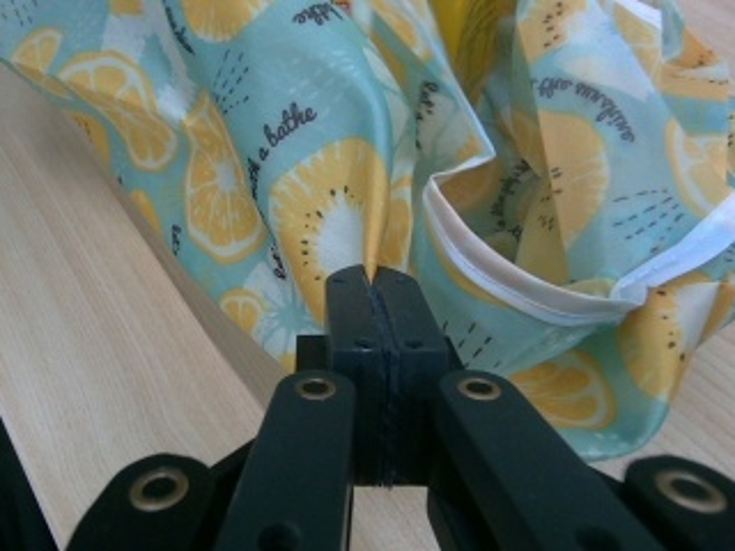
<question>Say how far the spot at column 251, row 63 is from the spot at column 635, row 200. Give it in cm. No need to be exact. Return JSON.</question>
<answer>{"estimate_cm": 10}</answer>
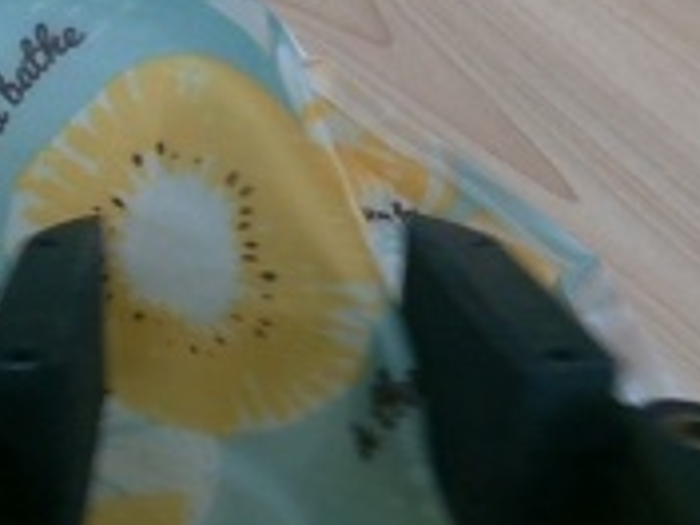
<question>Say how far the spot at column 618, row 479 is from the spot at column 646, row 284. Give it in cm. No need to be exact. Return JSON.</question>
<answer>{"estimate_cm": 20}</answer>
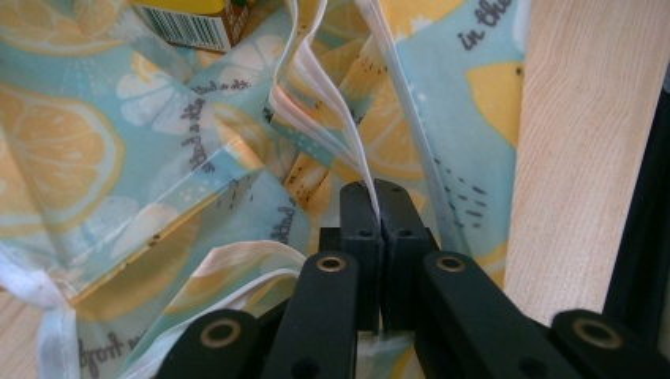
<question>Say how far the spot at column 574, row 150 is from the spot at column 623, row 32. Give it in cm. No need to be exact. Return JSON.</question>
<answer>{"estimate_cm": 8}</answer>
